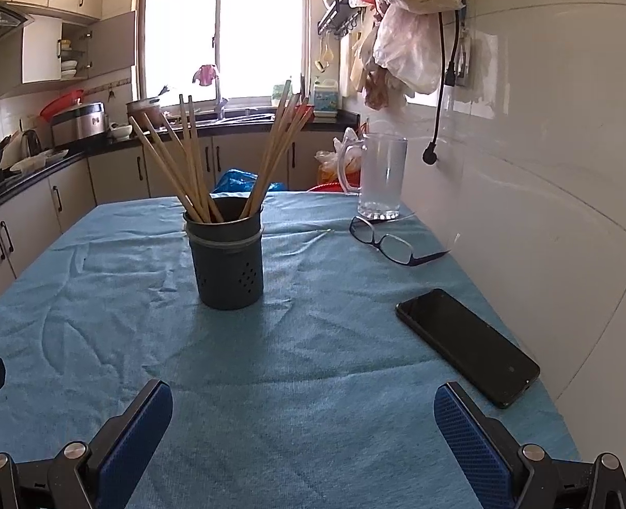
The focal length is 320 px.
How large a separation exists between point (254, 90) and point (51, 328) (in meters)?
1.98

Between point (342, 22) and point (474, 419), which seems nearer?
point (474, 419)

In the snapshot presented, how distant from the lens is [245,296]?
0.33 m

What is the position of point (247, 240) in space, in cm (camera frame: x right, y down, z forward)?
(-6.2, -1.4, 29.8)

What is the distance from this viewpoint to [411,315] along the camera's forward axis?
1.045 ft

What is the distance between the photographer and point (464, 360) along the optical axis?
0.26 metres

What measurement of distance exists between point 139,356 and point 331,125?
1.43 metres

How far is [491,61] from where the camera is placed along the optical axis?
455 millimetres

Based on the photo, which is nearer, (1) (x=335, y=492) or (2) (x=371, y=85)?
(1) (x=335, y=492)

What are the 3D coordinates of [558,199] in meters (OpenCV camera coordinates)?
(0.360, -0.093, 0.361)

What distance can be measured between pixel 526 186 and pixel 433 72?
1.245ft

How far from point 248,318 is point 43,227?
1.31 meters

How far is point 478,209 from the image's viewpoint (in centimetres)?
57.5

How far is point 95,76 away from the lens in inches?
59.82

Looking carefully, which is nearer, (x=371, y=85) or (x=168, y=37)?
(x=371, y=85)

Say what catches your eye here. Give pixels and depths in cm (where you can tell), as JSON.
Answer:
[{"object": "dark grey perforated cylindrical holder", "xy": [229, 265], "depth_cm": 29.9}, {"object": "clear glass mug", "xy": [381, 178]}, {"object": "black smartphone", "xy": [467, 345], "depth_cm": 27.6}, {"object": "light wooden chopsticks", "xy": [190, 162], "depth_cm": 31.0}, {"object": "wrinkled blue cloth", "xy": [288, 400], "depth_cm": 22.9}]

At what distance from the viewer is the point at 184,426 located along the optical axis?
7.77 inches

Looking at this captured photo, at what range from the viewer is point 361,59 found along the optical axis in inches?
36.26
